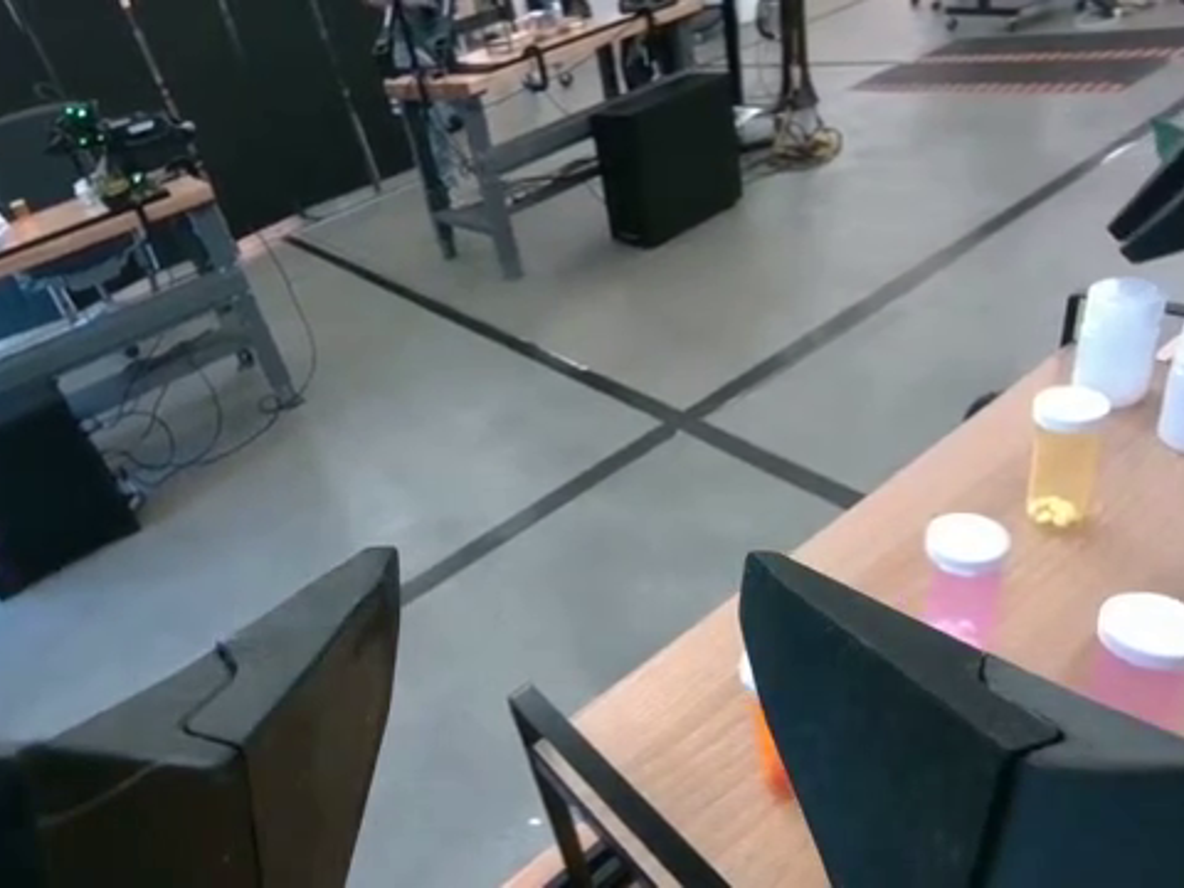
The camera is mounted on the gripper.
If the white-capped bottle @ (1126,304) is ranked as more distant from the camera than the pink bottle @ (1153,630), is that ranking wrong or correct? correct
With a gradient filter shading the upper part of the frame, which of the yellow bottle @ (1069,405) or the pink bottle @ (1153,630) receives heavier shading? the yellow bottle
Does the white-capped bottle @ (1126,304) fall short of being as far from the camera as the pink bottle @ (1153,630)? no
